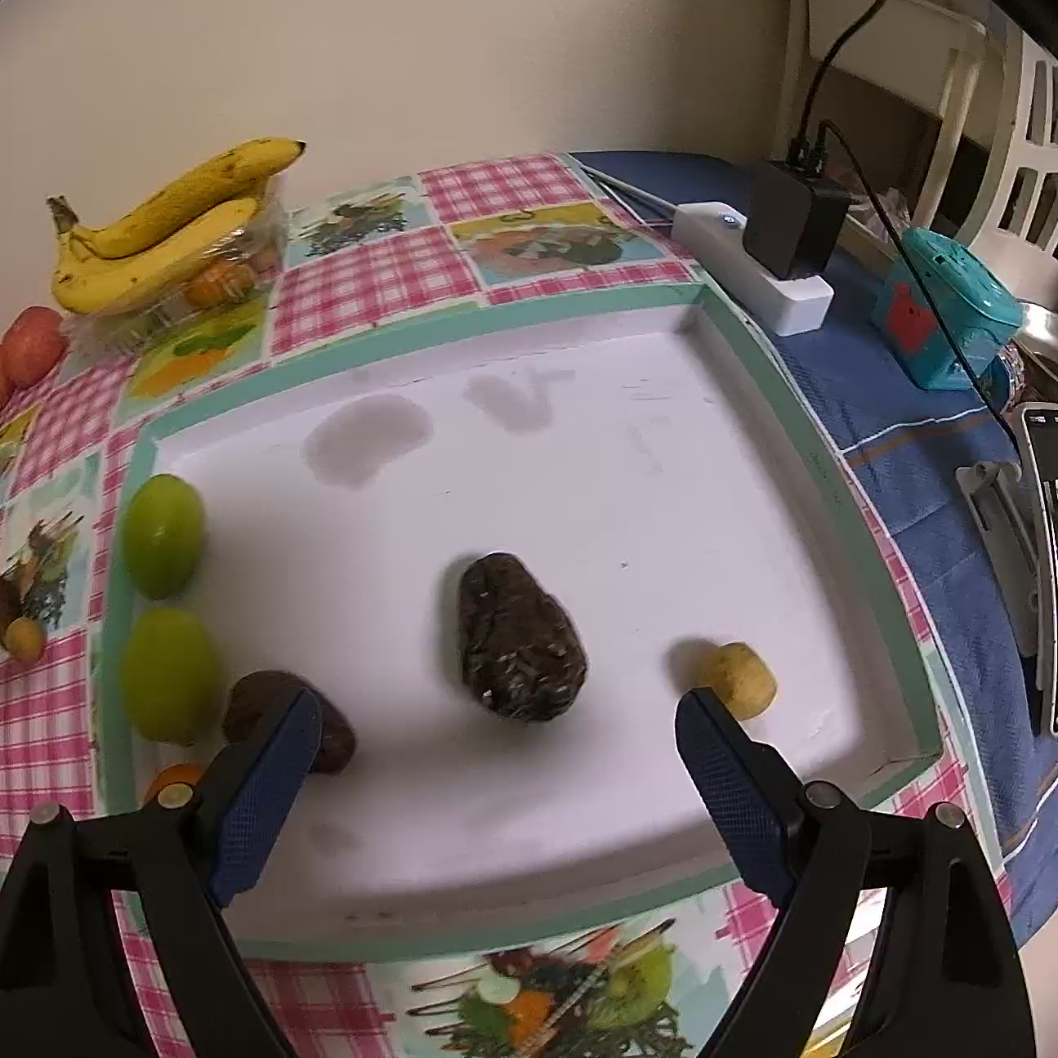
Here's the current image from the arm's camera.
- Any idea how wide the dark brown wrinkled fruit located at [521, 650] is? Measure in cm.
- around 3.6 centimeters
